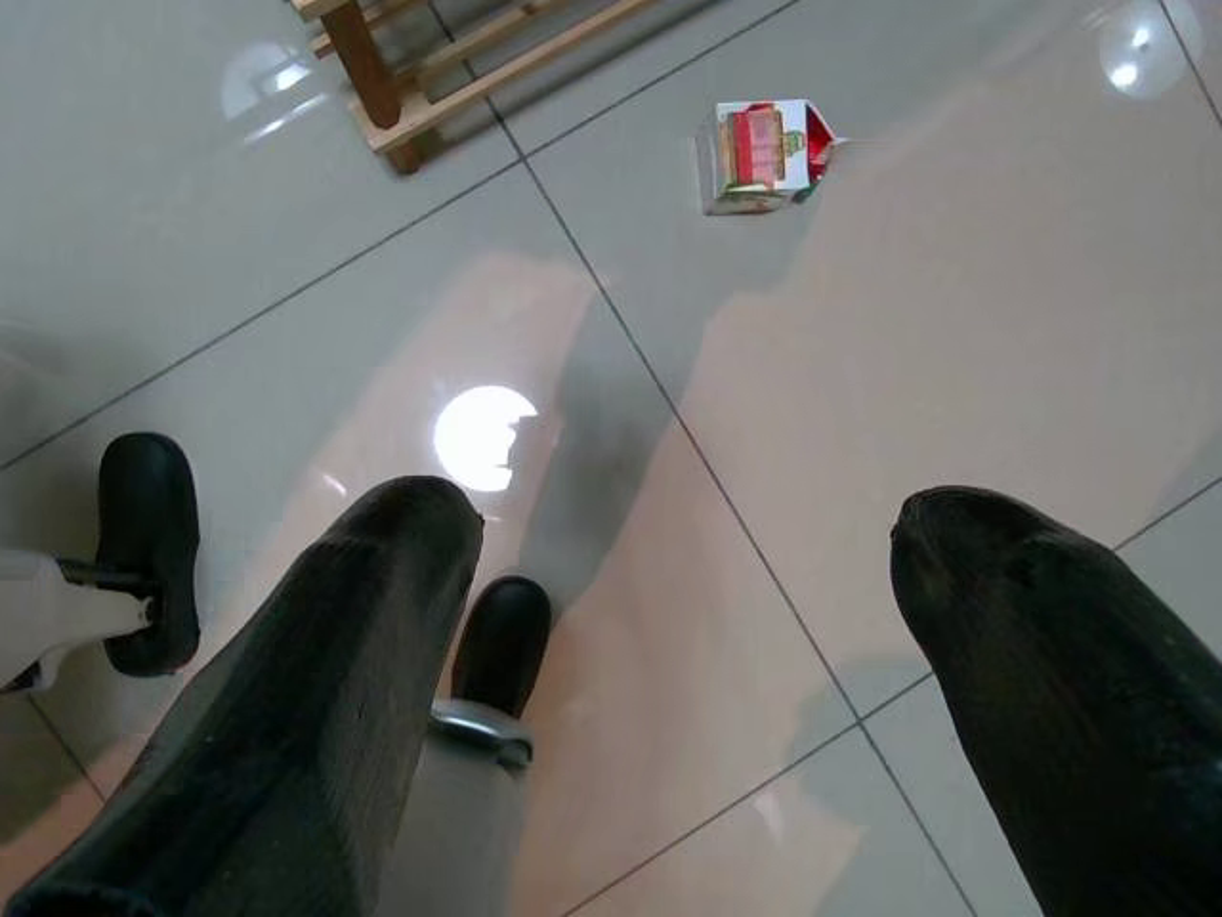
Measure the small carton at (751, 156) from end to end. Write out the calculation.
Real size ≈ 10.8 cm
Edge pixels: (697, 159), (829, 154)
Size in the image = √((829 − 697)² + (159 − 154)²) = 132 px
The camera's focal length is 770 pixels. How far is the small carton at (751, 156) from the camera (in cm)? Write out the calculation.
Depth = focal length × real size ÷ size in the image = 770 × 10.8 ÷ 132 = 63.0 cm
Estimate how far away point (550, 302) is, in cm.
65.8
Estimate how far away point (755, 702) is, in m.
0.67
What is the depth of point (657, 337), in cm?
66.6
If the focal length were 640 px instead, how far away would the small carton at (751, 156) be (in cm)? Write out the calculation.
Depth = focal length × real size ÷ size in the image = 640 × 10.8 ÷ 132 = 52.4 cm
